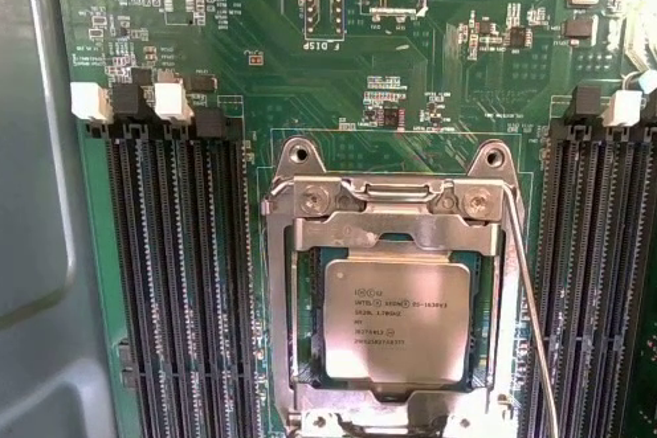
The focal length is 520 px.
Suppose wrapping paper unrolled sideways across the frame reached the cpu located at 396,320 first and the metal-framed socket located at 296,302 second. Which edge, left or right, did it start at?
A: right
B: left
Answer: A: right
If the metal-framed socket located at 296,302 were exchanged with the cpu located at 396,320, would the metal-framed socket located at 296,302 have to travel leftward in the camera's view?
A: no
B: yes
Answer: A: no
